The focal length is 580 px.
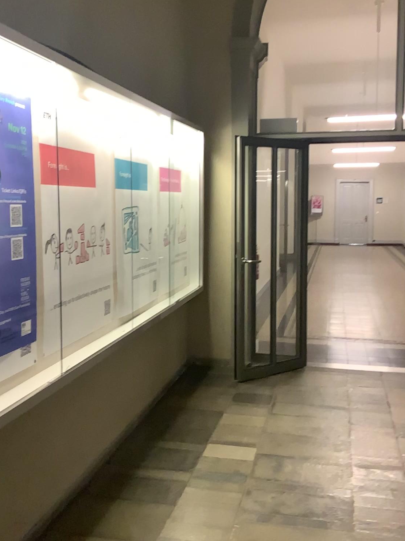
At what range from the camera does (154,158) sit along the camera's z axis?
13.3 feet

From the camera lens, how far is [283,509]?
117 inches

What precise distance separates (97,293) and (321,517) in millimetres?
1649

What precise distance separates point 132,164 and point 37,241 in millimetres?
1262

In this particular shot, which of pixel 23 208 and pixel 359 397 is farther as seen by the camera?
pixel 359 397

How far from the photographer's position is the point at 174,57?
448cm

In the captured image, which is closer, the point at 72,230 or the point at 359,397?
the point at 72,230

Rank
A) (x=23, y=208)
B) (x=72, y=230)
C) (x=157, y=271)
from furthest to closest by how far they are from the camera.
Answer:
(x=157, y=271) > (x=72, y=230) > (x=23, y=208)

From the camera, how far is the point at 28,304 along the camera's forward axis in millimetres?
2521

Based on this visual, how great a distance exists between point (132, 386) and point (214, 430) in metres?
0.62

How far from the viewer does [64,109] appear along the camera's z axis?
277 cm

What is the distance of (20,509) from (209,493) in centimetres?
99

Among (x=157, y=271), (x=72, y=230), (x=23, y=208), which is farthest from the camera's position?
(x=157, y=271)

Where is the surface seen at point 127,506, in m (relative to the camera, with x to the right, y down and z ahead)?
(-0.38, 1.19, 3.01)

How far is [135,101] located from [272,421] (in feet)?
7.67

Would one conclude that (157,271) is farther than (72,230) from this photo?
Yes

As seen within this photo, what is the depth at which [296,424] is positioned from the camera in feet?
13.2

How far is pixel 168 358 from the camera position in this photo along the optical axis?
15.5 feet

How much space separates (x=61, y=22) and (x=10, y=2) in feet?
1.57

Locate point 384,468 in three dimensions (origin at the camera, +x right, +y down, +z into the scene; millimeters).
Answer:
(1049, 1138, 3387)

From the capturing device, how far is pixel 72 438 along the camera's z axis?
10.2ft

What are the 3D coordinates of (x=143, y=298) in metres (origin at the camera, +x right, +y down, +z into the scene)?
(-0.40, 0.19, 4.03)

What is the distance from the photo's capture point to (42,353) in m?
2.67
